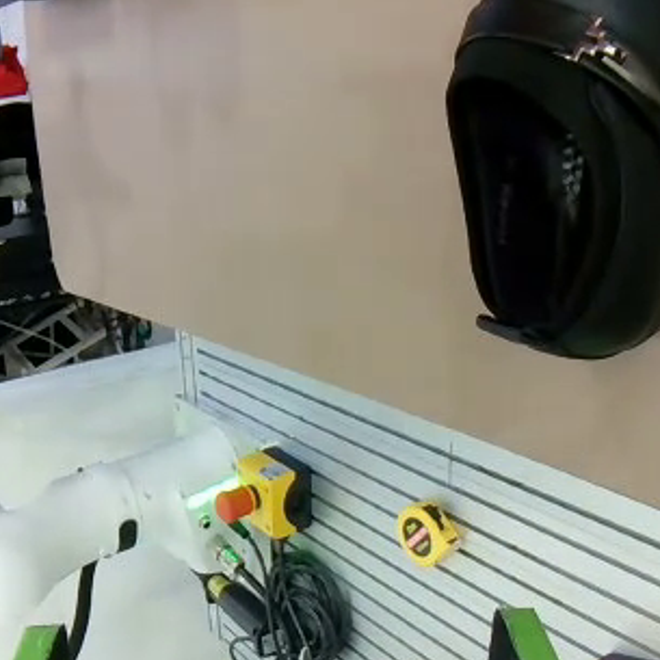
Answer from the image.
Work out whether the yellow tape measure or the shoe at column 574, row 89 is the more distant one. Answer: The yellow tape measure
Width across the yellow tape measure, please. [centimetres] Answer: 5.9 cm
